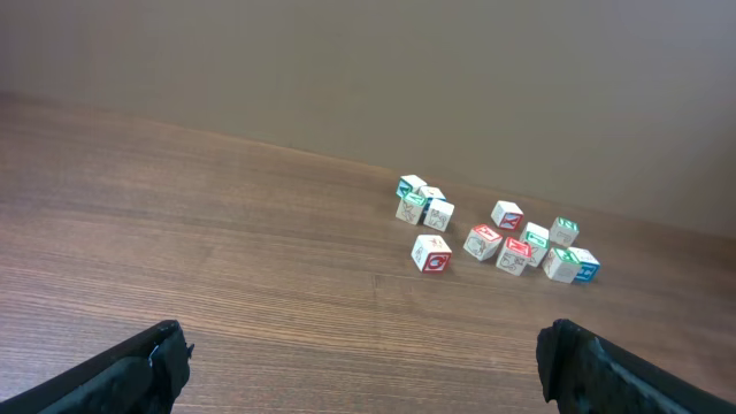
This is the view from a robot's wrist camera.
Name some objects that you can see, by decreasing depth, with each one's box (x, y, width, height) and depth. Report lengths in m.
white letter block: [550, 217, 30, 30], 0.543 m
white letter block: [491, 200, 32, 30], 0.541 m
white letter block: [397, 175, 30, 23], 0.541 m
white letter block: [419, 186, 27, 27], 0.529 m
white letter block: [520, 222, 29, 45], 0.495 m
white letter block: [423, 199, 31, 32], 0.492 m
white letter block: [396, 193, 31, 31], 0.492 m
white letter block: [568, 247, 32, 35], 0.466 m
white letter block: [463, 224, 40, 37], 0.458 m
white letter block: [543, 247, 39, 36], 0.457 m
white letter block: [496, 237, 35, 39], 0.447 m
white letter block: [412, 235, 40, 38], 0.406 m

